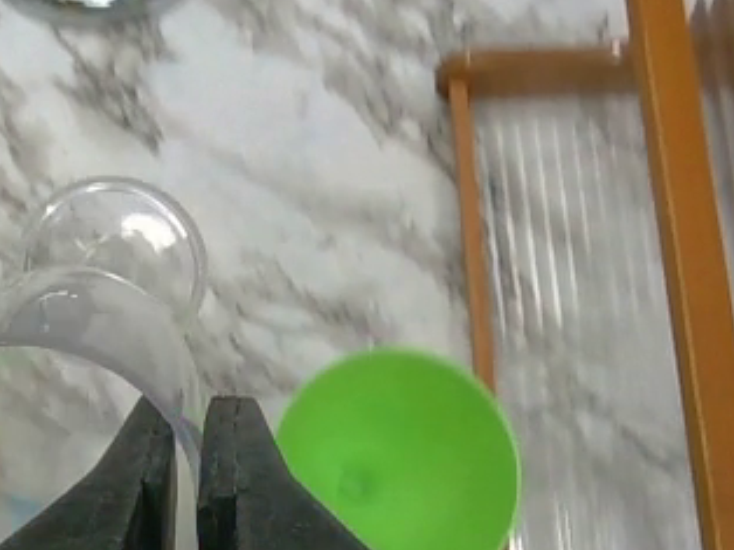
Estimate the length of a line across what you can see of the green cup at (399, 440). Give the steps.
Real size ≈ 8.0 cm
Edge pixels: (328, 370), (504, 545)
Size in pixels = √((504 - 328)² + (545 - 370)²) = 248 px
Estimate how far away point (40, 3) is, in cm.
51.4
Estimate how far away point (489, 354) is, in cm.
45.2
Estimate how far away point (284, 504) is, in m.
0.097
